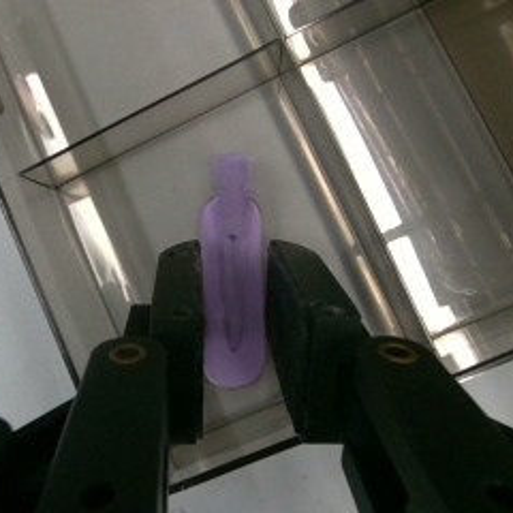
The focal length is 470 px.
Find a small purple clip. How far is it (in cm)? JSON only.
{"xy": [231, 289], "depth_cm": 9.1}
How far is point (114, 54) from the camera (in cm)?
11.7
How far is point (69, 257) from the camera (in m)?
0.117
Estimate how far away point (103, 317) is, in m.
0.115
